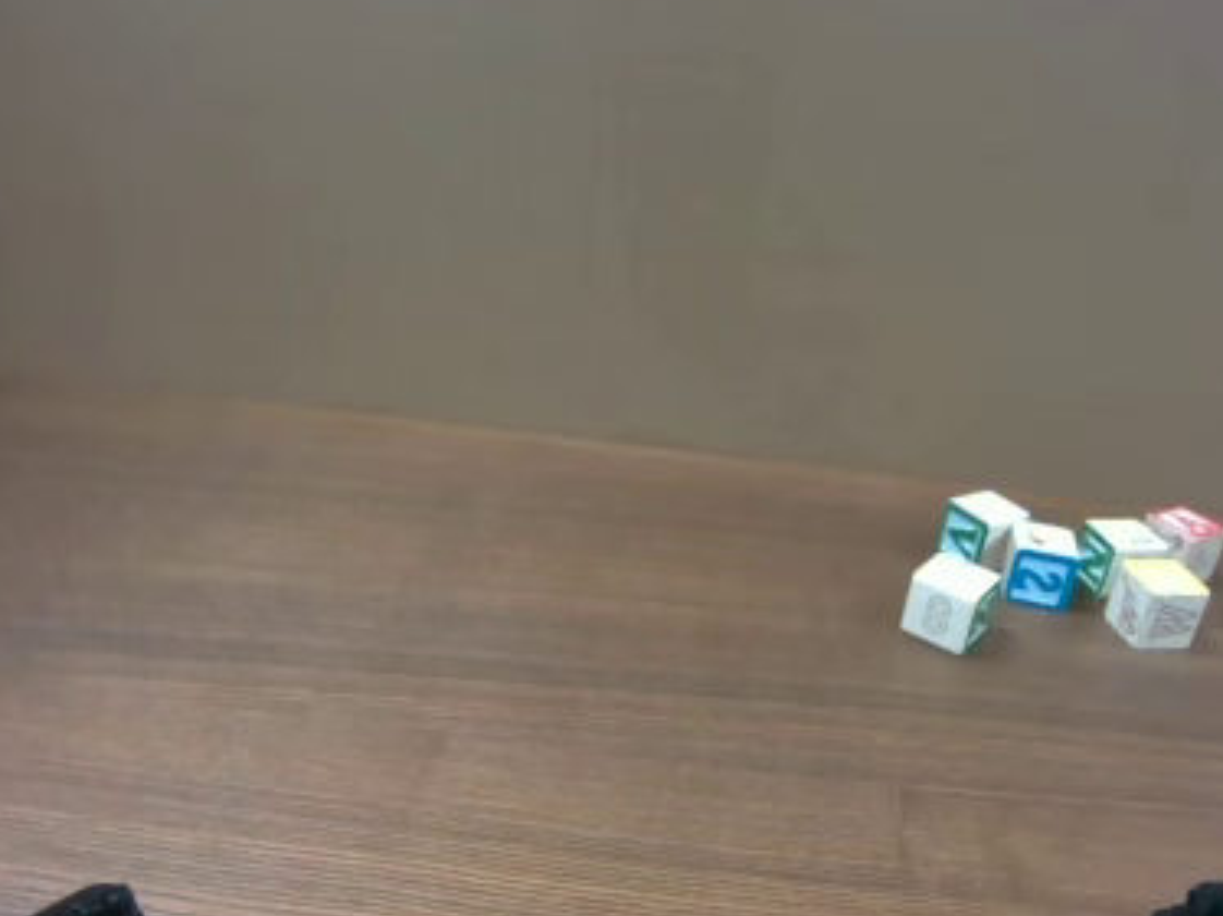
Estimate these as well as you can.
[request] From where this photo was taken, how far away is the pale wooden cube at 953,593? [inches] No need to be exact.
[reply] 18 in
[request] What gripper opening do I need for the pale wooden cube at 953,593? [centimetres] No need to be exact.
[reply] 4 cm
